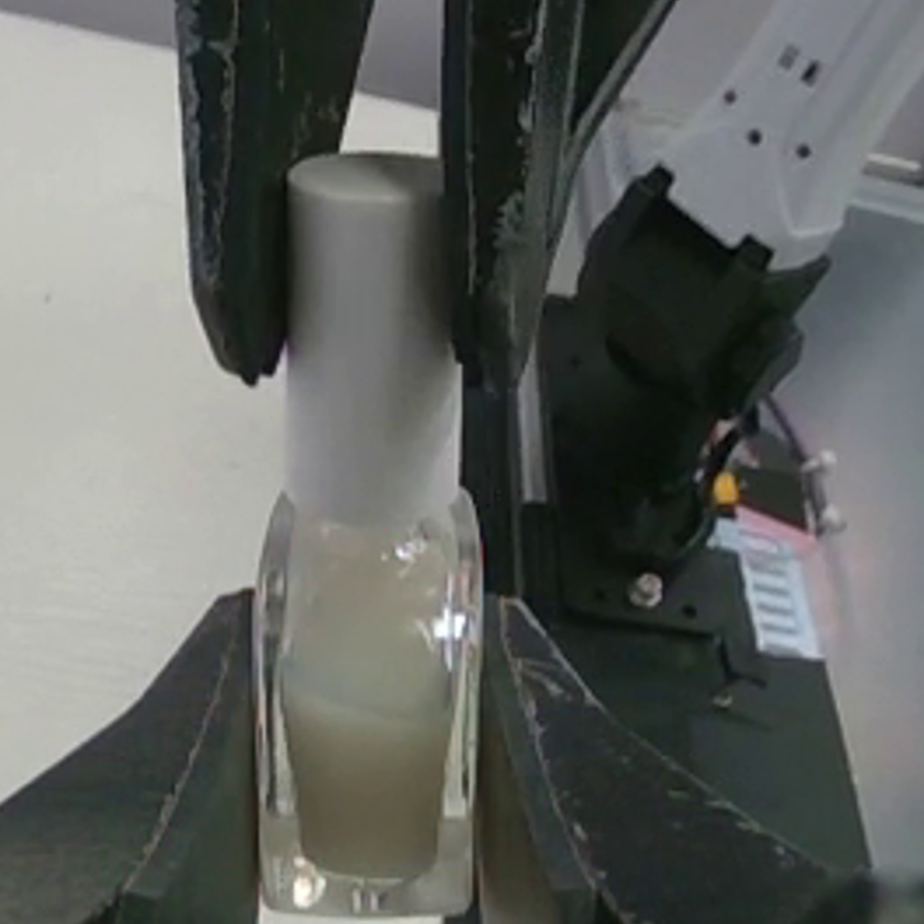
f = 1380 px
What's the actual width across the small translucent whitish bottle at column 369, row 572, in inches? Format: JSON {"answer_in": 0.8}
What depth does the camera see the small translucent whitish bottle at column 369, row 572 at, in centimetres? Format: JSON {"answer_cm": 12.3}
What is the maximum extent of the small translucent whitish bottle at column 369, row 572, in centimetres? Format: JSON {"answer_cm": 7.2}
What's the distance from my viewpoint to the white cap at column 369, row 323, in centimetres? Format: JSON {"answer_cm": 11.5}
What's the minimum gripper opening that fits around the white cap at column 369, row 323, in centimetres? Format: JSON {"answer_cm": 1.4}
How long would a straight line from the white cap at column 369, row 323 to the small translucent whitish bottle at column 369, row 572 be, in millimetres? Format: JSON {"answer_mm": 23}
